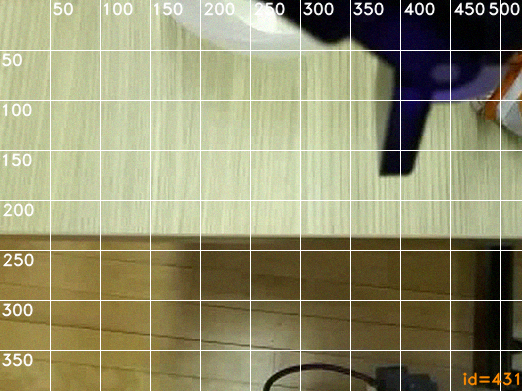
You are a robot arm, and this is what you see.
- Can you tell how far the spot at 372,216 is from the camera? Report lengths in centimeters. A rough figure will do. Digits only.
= 50
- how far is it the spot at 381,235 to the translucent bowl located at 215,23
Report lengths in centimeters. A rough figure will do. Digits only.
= 18
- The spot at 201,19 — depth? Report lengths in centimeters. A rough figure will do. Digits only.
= 49
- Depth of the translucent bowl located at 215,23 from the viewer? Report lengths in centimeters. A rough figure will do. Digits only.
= 50
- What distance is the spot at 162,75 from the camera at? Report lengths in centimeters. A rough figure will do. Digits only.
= 54
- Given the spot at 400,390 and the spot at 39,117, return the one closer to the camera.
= spot at 400,390
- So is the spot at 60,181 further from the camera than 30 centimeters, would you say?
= yes
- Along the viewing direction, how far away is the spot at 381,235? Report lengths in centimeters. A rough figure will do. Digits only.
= 50
